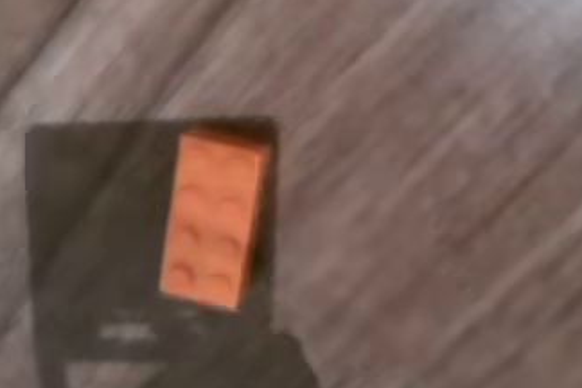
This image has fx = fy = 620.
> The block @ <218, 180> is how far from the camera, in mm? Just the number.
131
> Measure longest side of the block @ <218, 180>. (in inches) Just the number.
1.5
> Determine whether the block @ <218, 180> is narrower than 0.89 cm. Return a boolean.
false
